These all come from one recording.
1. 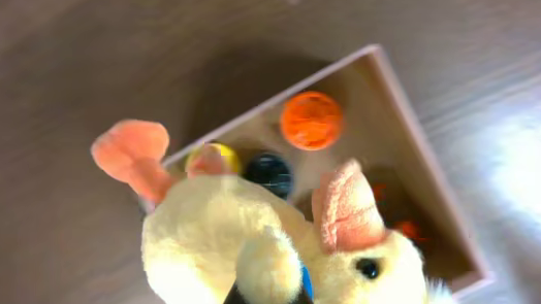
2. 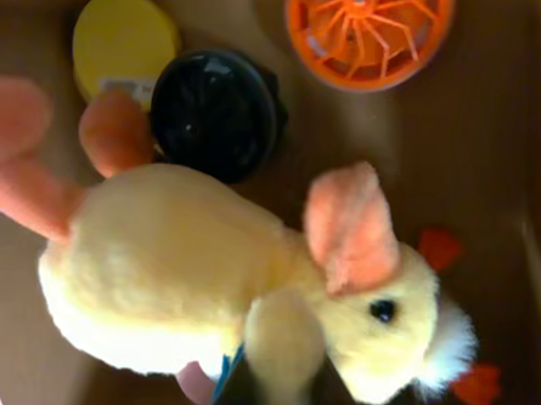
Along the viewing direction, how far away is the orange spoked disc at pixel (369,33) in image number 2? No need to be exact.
122 millimetres

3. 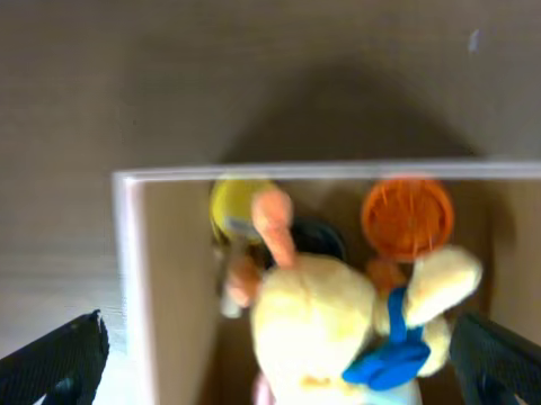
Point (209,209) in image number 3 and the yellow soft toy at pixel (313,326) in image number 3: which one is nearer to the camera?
The yellow soft toy at pixel (313,326) in image number 3

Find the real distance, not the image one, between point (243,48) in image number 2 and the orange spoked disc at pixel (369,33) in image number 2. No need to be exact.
59 millimetres

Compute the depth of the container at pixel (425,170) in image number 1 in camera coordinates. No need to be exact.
324 millimetres

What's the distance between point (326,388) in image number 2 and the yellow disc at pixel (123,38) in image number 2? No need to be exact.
161 millimetres

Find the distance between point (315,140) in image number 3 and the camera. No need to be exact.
245 millimetres

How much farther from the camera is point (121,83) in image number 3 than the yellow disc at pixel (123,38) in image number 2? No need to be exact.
109 millimetres

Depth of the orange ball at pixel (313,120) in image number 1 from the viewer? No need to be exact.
298 millimetres

